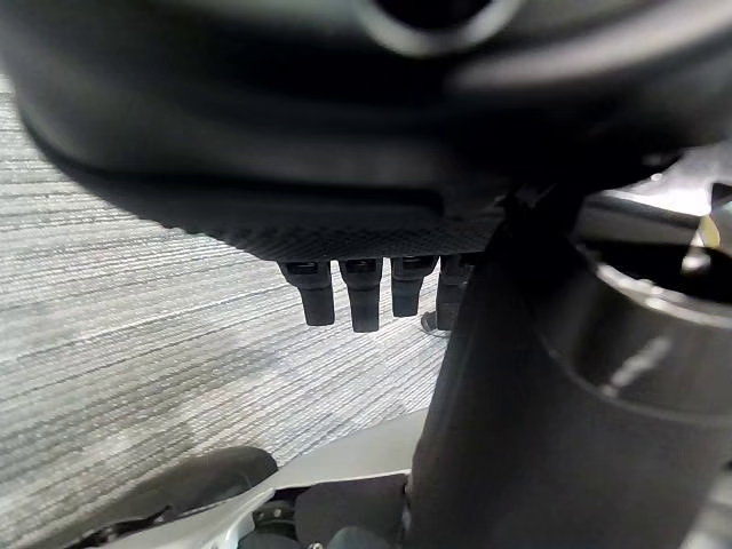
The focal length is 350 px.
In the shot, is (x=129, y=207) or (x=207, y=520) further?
(x=207, y=520)

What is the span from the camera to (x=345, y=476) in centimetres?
13.3

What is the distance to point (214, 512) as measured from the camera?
0.153 meters

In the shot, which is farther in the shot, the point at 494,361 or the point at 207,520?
the point at 207,520

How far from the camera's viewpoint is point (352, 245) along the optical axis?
87mm

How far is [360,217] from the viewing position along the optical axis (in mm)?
70

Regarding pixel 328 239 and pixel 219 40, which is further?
pixel 328 239

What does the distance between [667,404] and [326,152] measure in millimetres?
60

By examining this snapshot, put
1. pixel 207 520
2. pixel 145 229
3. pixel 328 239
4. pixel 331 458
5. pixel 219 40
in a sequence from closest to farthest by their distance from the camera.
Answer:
pixel 219 40 → pixel 328 239 → pixel 207 520 → pixel 331 458 → pixel 145 229

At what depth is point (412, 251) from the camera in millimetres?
92

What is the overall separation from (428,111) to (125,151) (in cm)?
4.4

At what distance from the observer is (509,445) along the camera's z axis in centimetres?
6.0

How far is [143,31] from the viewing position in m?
0.033

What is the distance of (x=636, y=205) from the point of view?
52mm

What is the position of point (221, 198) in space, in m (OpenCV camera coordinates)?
(-0.029, -0.016, 0.063)

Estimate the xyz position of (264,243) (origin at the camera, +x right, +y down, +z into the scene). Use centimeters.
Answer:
(-2.8, -1.1, 8.3)

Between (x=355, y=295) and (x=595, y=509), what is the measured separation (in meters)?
0.119

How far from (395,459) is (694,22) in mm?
169

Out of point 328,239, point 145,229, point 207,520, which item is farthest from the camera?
point 145,229

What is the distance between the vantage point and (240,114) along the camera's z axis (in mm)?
46

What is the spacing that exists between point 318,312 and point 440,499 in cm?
11.2

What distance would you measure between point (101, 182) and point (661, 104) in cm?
8.1

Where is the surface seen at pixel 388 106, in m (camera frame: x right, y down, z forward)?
(0.001, -0.023, 0.044)
